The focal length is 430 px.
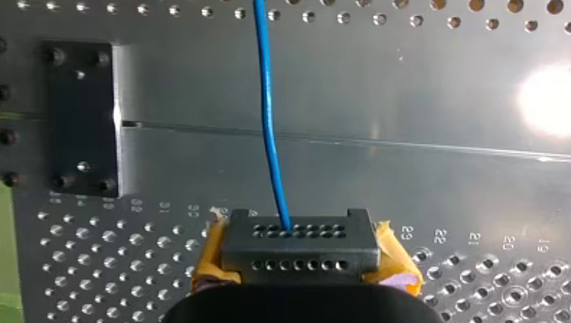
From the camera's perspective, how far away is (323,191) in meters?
0.27

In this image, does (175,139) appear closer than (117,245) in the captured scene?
Yes

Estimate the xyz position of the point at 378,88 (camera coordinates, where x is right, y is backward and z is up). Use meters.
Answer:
(0.054, -0.253, 0.042)

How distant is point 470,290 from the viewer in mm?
271

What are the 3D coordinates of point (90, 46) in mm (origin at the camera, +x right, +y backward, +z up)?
(-120, -272, 70)

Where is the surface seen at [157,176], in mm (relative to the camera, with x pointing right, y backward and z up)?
(-84, -288, -10)

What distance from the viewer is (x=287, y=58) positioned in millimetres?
258

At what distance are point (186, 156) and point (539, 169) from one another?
0.698ft

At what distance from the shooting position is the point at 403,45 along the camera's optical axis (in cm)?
24.6

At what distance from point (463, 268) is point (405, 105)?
0.356 feet

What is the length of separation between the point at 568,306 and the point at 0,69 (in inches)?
15.40

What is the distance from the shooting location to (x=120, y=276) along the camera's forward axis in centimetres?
30.9

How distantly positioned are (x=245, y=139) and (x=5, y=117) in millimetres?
166

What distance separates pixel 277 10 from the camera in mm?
253

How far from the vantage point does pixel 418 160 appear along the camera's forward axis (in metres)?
0.26

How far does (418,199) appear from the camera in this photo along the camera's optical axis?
0.865 feet

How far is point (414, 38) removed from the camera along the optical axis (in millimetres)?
245

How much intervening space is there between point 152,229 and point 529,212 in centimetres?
24.1

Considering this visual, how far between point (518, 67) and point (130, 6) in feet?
0.74

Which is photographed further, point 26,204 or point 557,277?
point 26,204

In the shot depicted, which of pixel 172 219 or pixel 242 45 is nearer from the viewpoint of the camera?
pixel 242 45
